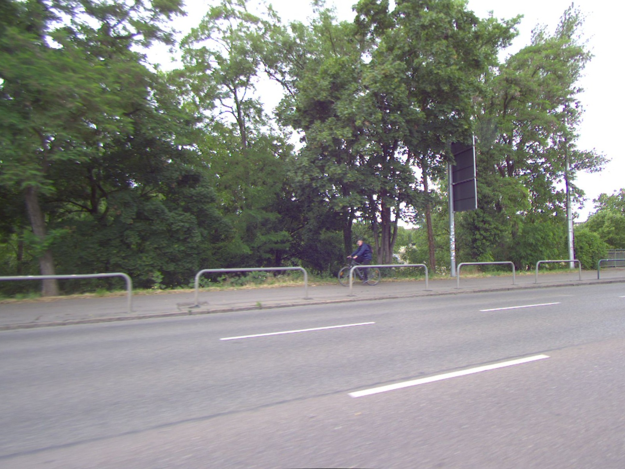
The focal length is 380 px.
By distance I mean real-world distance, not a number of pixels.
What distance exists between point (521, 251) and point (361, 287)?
14.5 metres

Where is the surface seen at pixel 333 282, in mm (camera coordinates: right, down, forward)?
(760, 1685, 13985)

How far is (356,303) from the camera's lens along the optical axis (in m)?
9.97

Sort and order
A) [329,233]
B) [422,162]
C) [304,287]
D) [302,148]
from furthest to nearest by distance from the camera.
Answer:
[329,233]
[422,162]
[302,148]
[304,287]

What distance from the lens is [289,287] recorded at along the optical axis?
12.7 metres

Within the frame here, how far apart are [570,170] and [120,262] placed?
969 inches

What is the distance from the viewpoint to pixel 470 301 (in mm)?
9944

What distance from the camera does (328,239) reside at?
3460 centimetres

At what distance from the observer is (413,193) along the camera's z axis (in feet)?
49.7

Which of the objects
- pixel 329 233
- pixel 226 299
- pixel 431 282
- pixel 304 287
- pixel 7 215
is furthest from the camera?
pixel 329 233

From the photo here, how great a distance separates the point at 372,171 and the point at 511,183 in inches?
345

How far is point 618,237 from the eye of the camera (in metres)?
54.3

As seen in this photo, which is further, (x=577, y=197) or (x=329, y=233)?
(x=329, y=233)

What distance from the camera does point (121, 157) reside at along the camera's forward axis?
17.4m

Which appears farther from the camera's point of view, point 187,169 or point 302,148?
point 187,169

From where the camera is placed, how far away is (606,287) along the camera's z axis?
12.9 metres

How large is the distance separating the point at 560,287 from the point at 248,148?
1543 centimetres

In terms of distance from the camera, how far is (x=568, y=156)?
22559 mm

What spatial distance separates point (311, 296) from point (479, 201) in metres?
13.8

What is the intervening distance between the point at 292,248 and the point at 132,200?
865 inches

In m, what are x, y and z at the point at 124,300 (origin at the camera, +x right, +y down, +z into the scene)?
(-4.91, 1.68, 10.37)

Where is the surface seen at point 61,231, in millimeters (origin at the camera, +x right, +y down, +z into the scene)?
(-7579, -79, 12088)

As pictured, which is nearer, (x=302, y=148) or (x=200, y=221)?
(x=302, y=148)
